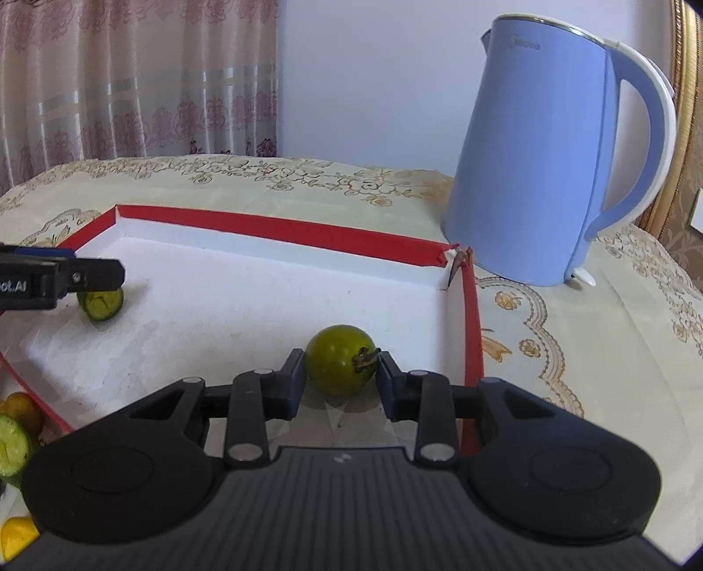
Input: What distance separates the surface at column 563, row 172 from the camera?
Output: 21.0 centimeters.
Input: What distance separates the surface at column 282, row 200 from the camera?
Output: 35.8 centimeters.
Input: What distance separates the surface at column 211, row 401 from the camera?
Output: 8.3 centimeters.
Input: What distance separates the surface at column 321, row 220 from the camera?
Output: 32.5 centimeters.
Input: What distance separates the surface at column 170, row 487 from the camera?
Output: 4.3 centimeters.
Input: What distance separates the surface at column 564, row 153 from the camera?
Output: 20.2 centimeters.
